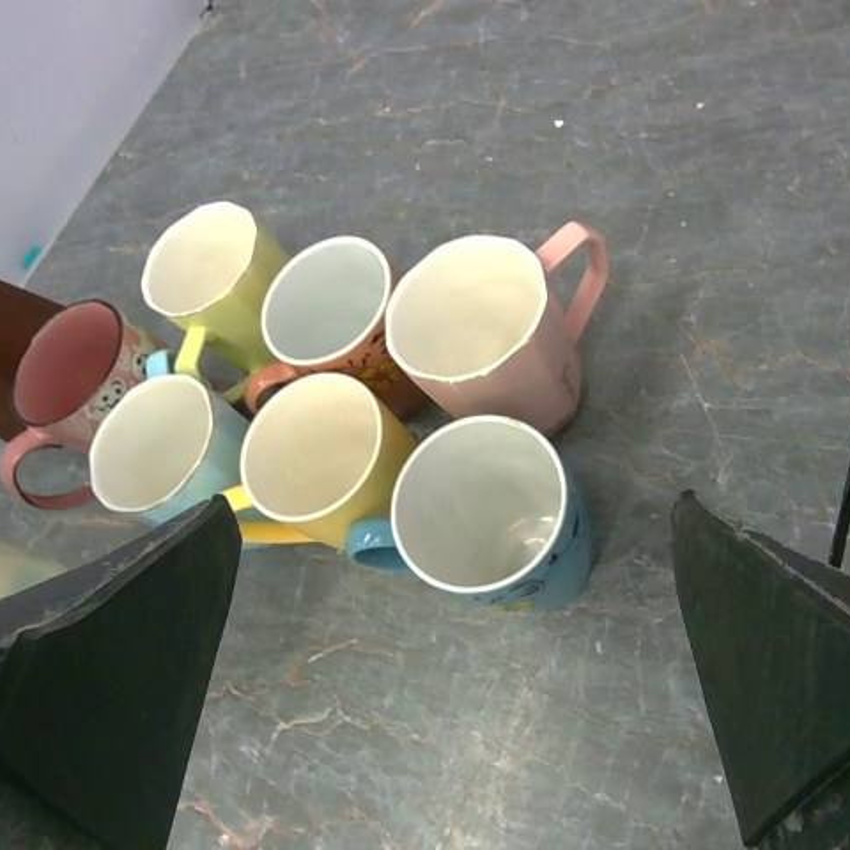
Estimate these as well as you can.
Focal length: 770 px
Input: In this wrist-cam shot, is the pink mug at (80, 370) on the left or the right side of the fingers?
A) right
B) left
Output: B
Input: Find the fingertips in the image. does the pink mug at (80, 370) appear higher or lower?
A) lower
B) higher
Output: B
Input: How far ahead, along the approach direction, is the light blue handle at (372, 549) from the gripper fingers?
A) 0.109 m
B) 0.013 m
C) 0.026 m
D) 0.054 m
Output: A
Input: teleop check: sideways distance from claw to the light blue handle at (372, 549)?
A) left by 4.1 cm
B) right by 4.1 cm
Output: A
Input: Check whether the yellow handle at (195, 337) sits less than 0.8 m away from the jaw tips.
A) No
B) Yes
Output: B
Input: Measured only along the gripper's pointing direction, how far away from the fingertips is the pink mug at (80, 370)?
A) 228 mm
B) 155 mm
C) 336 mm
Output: A
